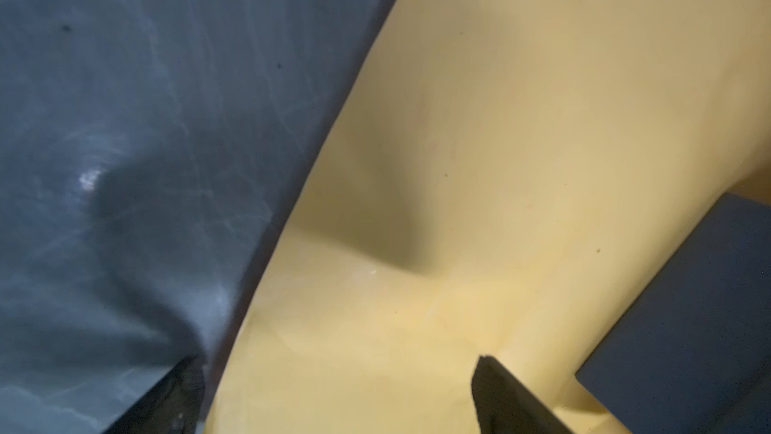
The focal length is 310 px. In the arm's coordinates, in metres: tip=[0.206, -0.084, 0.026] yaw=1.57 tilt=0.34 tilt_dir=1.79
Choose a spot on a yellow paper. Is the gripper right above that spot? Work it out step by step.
Yellow paper: at (516, 133)
Spot straight below the gripper: (323, 327)
Error right in the image ~ 0.067 m
Error up in the image ~ 0.061 m
Image right, in the arm's axes = (cos(yaw), sin(yaw)) = (cos(1.57), sin(1.57)) = (0.001, 1.000)
Image up, in the arm's axes = (-sin(yaw), cos(yaw)) = (-1.000, 0.001)
Move = error right * image right + error up * image up = 0.067 * (0.001, 1.000) + 0.061 * (-1.000, 0.001) = (-0.061, 0.067) m
New position = tip + move = (0.206, -0.084) + (-0.061, 0.067) = (0.145, -0.017) m
Distance to move = sqrt((-0.061)**2 + 0.067**2) = 0.091 m
Lined up (within 0.02 m)? 0.091 >= 0.02, so no
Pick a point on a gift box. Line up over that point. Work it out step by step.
Gift box: at (709, 326)
Spot straight below the gripper: (323, 327)
Error right in the image ~ 0.185 m
Error up in the image ~ -0.030 m
Image right, in the arm's axes = (cos(yaw), sin(yaw)) = (cos(1.57), sin(1.57)) = (0.001, 1.000)
Image up, in the arm's axes = (-sin(yaw), cos(yaw)) = (-1.000, 0.001)
Move = error right * image right + error up * image up = 0.185 * (0.001, 1.000) + (-0.030) * (-1.000, 0.001) = (0.030, 0.185) m
New position = tip + move = (0.206, -0.084) + (0.030, 0.185) = (0.236, 0.101) m
Distance to move = sqrt(0.030**2 + 0.185**2) = 0.187 m
Lined up already (within 0.02 m)? 0.187 >= 0.02, so no
